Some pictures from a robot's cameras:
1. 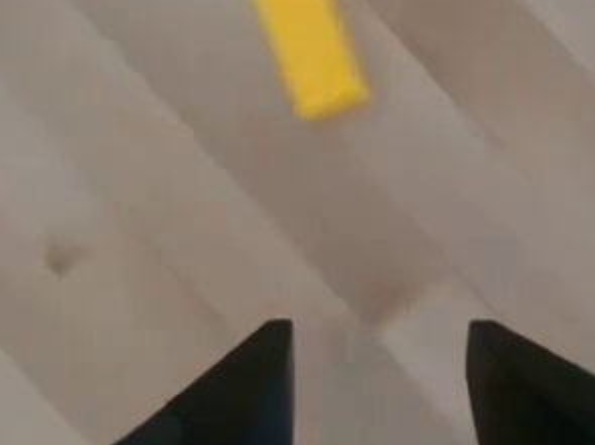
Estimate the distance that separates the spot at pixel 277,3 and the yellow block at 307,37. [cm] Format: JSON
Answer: {"answer_cm": 2.0}
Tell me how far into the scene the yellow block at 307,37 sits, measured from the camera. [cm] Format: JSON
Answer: {"answer_cm": 26.9}
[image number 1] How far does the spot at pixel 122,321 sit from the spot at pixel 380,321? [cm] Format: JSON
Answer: {"answer_cm": 12.0}
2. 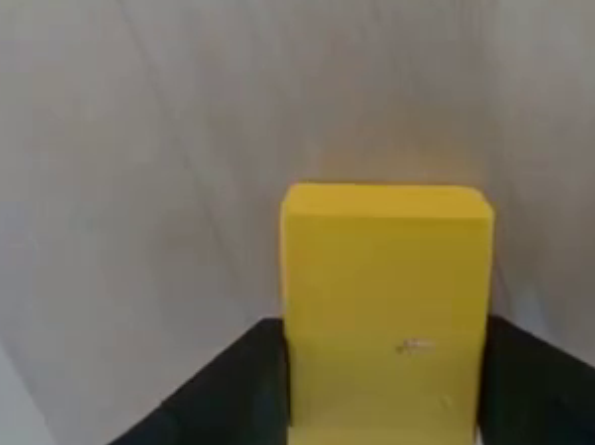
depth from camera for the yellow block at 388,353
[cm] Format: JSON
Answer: {"answer_cm": 9.4}
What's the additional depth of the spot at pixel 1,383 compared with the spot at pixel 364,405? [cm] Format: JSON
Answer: {"answer_cm": 2.1}
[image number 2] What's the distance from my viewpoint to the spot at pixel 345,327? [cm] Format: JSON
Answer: {"answer_cm": 9.3}
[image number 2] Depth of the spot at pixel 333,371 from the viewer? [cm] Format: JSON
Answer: {"answer_cm": 9.6}
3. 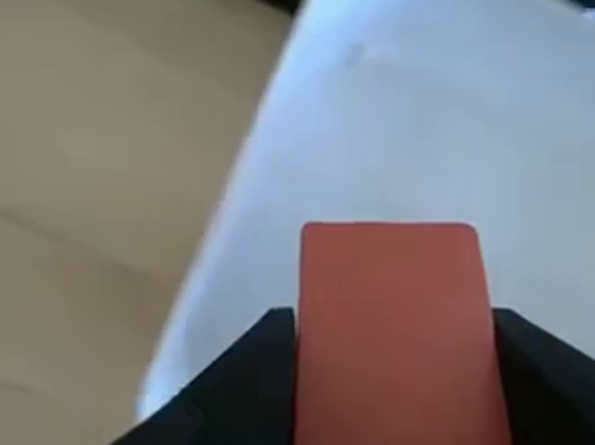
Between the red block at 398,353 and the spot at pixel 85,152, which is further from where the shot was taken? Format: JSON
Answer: {"answer": "spot at pixel 85,152"}
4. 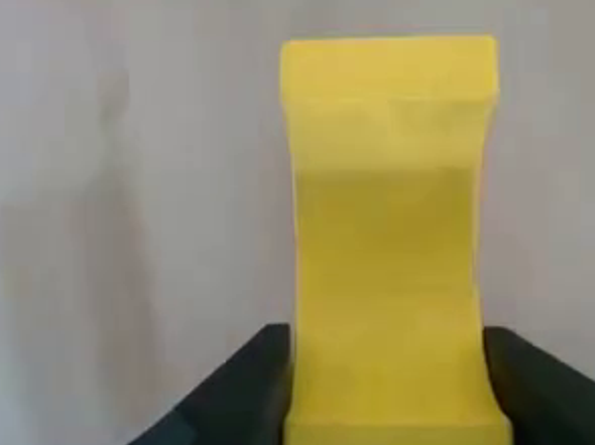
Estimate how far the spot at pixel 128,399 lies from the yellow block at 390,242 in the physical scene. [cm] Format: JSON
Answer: {"answer_cm": 6.8}
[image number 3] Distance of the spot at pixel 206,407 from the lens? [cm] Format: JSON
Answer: {"answer_cm": 7.2}
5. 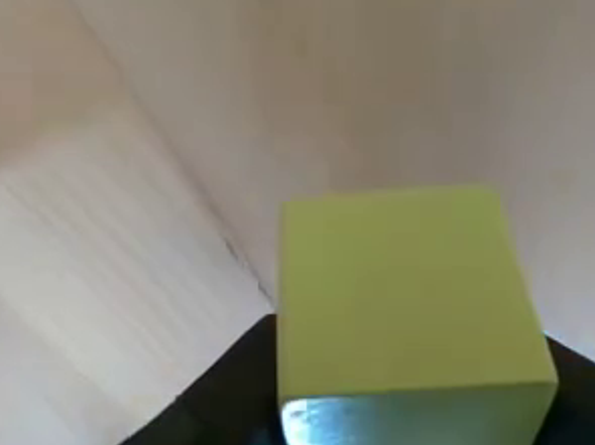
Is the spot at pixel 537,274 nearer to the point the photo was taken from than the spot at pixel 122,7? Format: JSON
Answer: {"answer": false}
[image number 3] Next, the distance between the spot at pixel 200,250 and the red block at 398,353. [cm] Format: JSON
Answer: {"answer_cm": 13.0}
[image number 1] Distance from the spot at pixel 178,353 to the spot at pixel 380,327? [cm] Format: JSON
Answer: {"answer_cm": 9.4}
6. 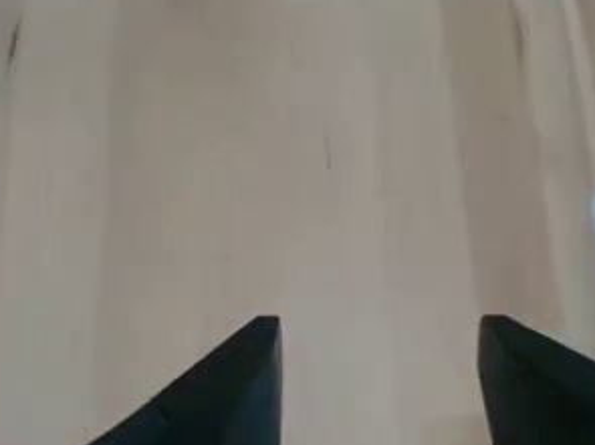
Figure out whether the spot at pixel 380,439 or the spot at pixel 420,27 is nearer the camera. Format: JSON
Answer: {"answer": "spot at pixel 380,439"}
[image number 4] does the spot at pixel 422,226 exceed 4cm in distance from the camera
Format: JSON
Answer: {"answer": true}
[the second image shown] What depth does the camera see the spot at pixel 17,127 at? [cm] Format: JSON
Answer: {"answer_cm": 10.1}
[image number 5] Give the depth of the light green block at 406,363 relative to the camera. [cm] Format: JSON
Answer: {"answer_cm": 7.3}
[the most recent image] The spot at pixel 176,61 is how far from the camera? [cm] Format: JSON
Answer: {"answer_cm": 35.6}
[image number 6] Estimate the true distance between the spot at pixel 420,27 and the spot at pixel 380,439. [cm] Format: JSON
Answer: {"answer_cm": 23.5}
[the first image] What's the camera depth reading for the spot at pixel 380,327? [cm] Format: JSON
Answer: {"answer_cm": 28.9}
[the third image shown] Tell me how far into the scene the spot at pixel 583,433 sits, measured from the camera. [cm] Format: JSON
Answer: {"answer_cm": 6.7}
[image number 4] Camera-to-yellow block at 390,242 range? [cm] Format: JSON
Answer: {"answer_cm": 9.5}
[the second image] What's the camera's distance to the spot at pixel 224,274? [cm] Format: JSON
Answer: {"answer_cm": 10.4}
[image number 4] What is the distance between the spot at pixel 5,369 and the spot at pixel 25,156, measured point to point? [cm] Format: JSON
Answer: {"answer_cm": 4.5}
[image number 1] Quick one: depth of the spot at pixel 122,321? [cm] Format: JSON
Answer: {"answer_cm": 30.9}
